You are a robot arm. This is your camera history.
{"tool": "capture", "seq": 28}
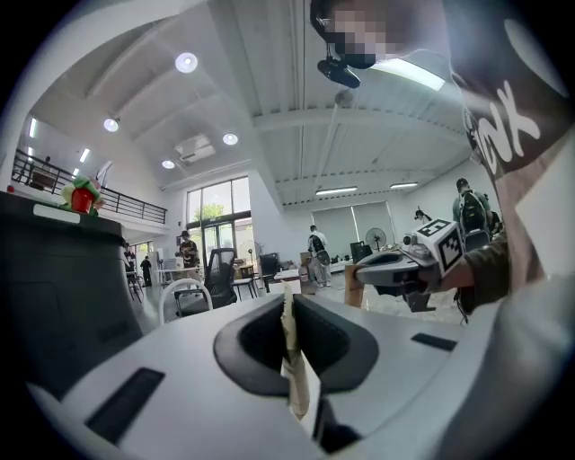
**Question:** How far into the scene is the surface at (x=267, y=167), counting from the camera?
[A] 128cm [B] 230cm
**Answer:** B

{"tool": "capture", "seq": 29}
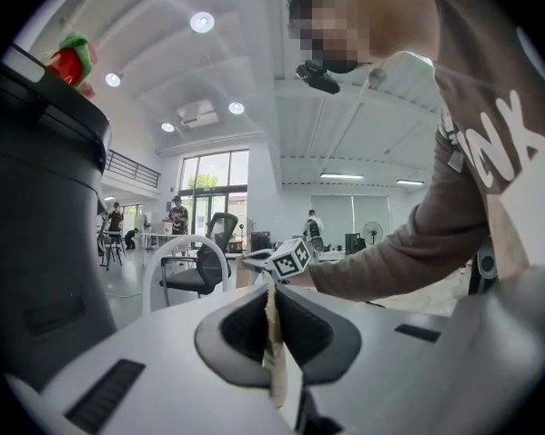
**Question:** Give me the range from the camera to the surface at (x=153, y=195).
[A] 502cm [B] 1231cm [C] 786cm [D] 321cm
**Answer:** A

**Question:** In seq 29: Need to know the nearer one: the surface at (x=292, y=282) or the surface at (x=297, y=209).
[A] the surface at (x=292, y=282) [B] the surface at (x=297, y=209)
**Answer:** A

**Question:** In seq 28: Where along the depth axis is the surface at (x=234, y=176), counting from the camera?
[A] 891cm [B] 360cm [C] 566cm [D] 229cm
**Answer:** C

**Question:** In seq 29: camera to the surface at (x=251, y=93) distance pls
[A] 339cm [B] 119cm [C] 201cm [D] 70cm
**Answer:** A

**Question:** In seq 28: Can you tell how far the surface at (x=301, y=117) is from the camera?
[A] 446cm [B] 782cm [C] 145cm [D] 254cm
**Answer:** C

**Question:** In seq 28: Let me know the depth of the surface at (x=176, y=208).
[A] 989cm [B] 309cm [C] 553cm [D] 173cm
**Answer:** C

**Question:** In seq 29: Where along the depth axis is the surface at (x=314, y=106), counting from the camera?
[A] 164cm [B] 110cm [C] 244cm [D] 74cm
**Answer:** A

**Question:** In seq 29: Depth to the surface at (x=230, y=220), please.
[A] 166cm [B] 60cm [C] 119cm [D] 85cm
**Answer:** C

